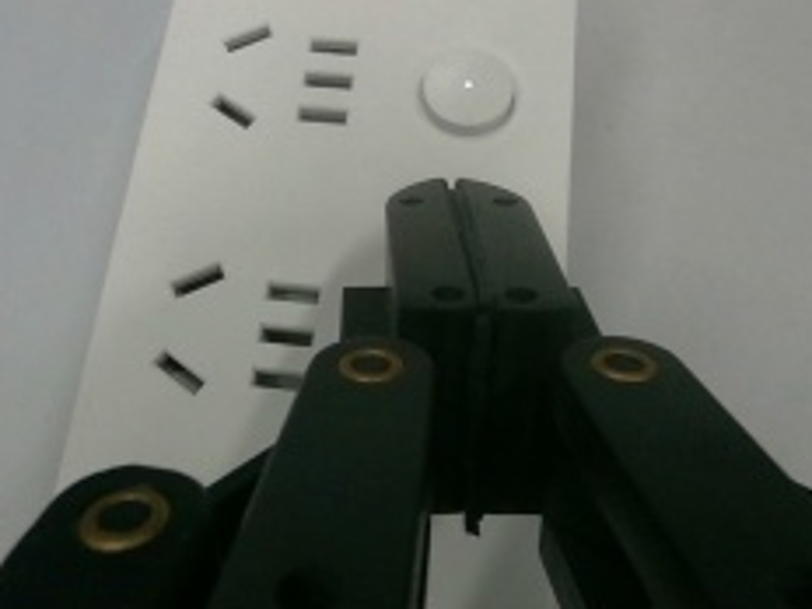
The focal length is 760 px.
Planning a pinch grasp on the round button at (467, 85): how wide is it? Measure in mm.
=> 14
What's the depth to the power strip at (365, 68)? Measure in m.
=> 0.12
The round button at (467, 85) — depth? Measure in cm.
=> 12
